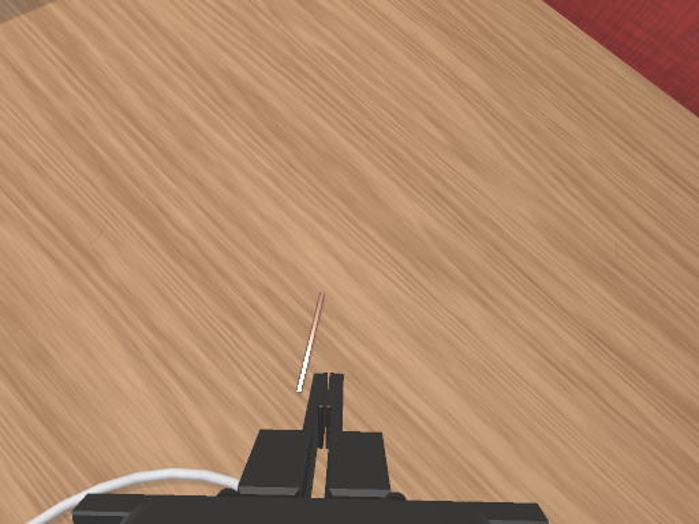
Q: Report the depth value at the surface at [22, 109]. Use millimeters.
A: Looks like 312 mm.
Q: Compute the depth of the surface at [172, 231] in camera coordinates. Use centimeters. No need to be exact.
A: The depth is 30 cm.
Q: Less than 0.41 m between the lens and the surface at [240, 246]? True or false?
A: True
